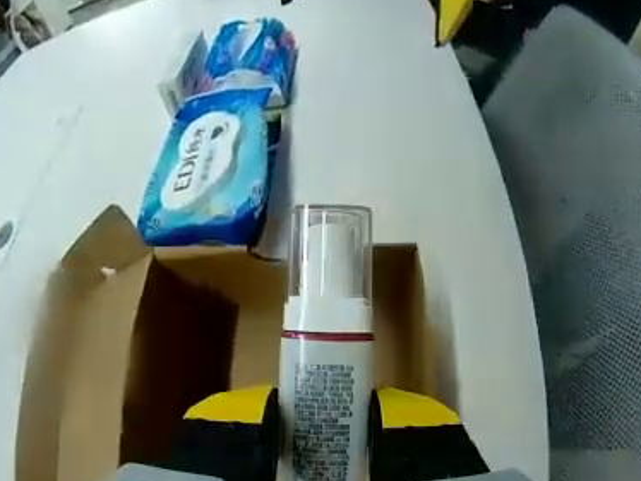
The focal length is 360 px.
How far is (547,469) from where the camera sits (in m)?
0.18

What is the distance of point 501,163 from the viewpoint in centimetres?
33.3

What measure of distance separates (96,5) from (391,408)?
478.0cm

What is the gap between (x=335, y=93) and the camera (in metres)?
0.39

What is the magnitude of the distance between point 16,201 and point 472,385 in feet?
1.92

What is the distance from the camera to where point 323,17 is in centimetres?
48.8

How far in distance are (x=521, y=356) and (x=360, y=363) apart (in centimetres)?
19.4

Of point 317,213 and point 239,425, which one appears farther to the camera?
point 317,213

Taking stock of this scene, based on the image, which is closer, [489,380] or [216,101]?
[489,380]

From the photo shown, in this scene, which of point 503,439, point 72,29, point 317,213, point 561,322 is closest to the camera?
point 317,213

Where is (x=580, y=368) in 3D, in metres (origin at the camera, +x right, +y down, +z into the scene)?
(0.200, 0.103, 0.214)

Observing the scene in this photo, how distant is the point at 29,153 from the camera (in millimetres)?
430

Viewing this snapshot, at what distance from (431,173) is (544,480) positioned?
0.28 metres

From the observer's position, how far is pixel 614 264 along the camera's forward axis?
0.21 metres

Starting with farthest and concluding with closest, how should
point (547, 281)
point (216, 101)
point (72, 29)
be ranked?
point (72, 29)
point (216, 101)
point (547, 281)

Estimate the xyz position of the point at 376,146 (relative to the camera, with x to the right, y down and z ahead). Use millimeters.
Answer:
(54, -91, 339)

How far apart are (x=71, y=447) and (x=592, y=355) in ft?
1.34

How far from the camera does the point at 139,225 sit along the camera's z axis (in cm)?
27.9

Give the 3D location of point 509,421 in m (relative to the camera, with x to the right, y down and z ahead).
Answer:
(0.132, 0.130, 0.206)

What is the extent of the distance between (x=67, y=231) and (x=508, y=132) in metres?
0.49

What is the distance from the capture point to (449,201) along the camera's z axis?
29.9cm

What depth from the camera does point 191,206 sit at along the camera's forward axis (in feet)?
0.89
